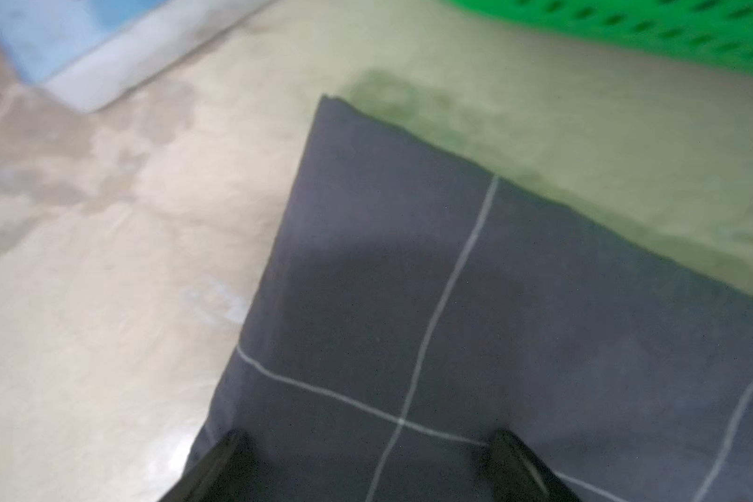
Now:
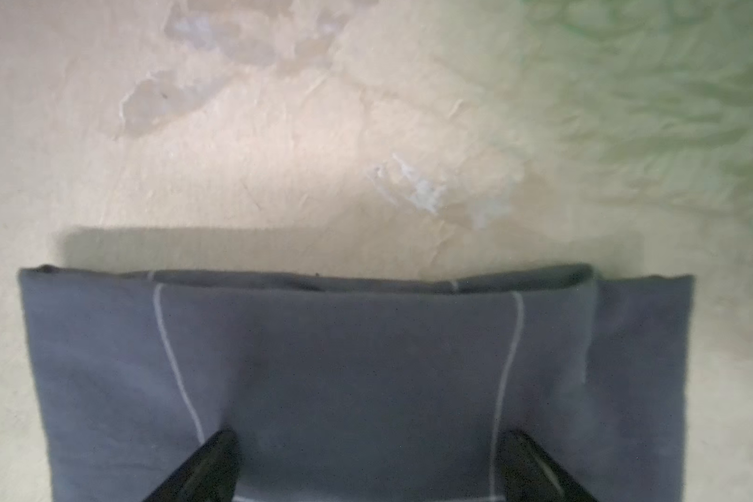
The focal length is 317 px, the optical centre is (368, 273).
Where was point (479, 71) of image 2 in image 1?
[277, 193]
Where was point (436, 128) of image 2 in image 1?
[243, 248]
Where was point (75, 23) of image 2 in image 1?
out of view
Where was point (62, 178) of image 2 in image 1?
out of view
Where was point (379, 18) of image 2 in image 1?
[177, 153]
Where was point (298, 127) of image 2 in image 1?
[110, 258]
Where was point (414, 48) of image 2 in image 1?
[213, 177]
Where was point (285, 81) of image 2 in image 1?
[93, 217]
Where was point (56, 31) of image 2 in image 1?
out of view
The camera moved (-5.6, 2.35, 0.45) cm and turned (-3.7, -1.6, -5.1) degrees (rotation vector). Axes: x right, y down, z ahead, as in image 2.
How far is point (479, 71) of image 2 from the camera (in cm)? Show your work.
In image 1: (277, 193)
Lens distortion: small, but non-square pixels can throw off triangulation
Estimated depth ~ 9.3 cm
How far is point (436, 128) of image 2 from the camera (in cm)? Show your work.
In image 1: (243, 248)
Lens distortion: small, but non-square pixels can throw off triangulation
Estimated depth ~ 9.5 cm
